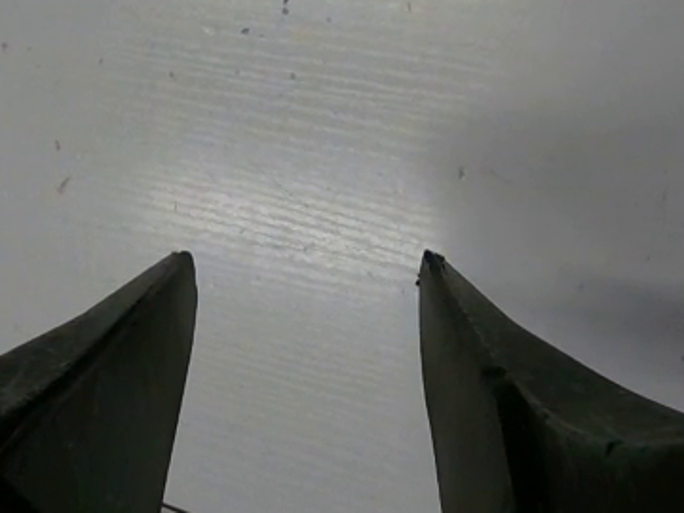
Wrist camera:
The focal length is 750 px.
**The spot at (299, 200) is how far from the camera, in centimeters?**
approx. 23.5 centimeters

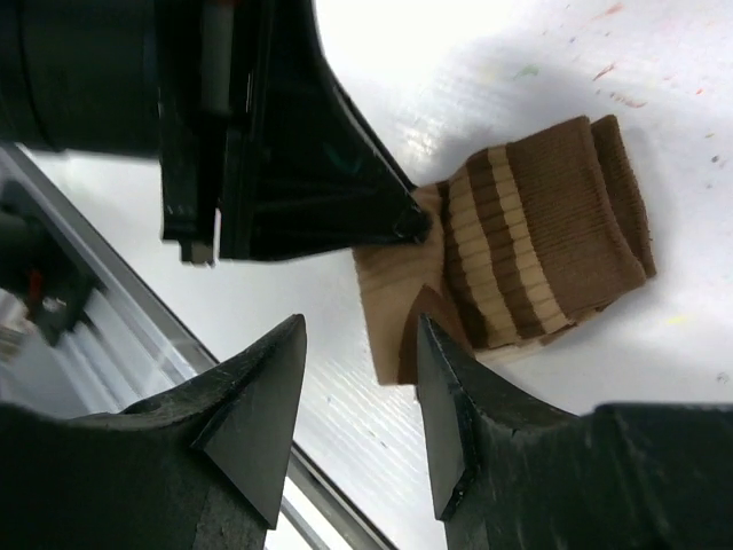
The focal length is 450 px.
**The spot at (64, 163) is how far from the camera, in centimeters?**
approx. 40.7 centimeters

